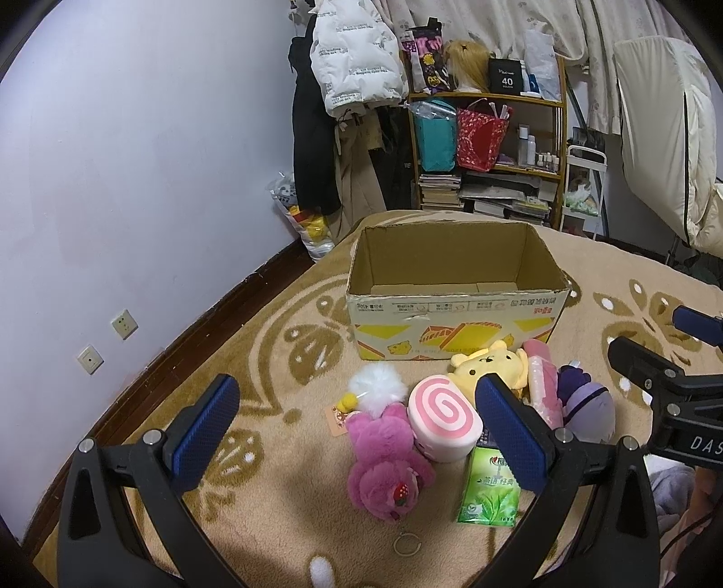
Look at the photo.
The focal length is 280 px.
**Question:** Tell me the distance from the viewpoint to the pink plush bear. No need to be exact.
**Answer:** Depth: 20 centimeters.

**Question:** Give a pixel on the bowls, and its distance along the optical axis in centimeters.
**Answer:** I can't tell, because I don't see any bowls.

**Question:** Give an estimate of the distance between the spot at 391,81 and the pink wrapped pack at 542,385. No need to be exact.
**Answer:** About 98 centimeters.

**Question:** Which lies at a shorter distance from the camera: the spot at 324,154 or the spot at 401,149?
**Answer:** The spot at 324,154 is nearer the lens.

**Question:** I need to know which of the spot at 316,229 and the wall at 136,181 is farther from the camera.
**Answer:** The spot at 316,229 is the farther one.

